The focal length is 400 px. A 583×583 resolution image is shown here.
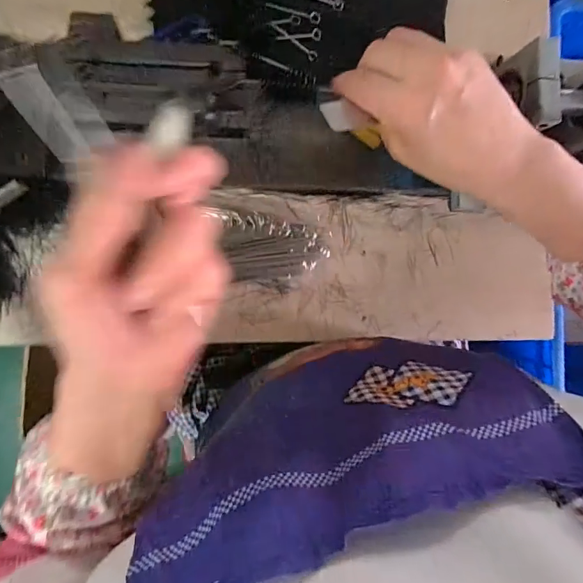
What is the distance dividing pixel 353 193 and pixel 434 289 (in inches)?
5.57

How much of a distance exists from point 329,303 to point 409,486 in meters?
0.256

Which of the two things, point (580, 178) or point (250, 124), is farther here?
point (250, 124)

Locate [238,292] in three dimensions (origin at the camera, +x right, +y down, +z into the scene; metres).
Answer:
(-0.055, -0.001, 0.424)

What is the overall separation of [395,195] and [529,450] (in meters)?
0.300

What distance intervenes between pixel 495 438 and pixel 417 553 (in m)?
0.079

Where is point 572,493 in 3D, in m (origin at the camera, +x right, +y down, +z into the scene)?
(0.125, 0.088, 0.190)

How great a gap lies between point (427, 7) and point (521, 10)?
0.119 meters

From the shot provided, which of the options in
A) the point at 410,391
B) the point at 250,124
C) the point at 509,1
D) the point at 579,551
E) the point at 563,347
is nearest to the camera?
the point at 579,551

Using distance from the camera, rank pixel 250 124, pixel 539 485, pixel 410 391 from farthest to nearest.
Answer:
1. pixel 250 124
2. pixel 410 391
3. pixel 539 485

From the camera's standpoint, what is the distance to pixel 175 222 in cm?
17.7

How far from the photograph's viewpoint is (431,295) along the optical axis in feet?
1.497

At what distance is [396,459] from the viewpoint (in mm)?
213

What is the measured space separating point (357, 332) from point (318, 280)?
0.071 metres

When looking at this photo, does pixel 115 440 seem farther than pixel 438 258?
No

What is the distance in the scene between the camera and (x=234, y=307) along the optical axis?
1.394ft

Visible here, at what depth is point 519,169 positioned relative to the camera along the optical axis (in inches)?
9.02

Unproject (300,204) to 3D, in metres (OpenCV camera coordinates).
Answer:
(0.010, -0.096, 0.429)

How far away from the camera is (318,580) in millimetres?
176

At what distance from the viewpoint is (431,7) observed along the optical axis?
0.416 metres

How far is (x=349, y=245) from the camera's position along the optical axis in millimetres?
439

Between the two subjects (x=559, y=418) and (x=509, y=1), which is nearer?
(x=559, y=418)

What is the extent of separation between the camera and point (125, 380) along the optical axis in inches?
8.01
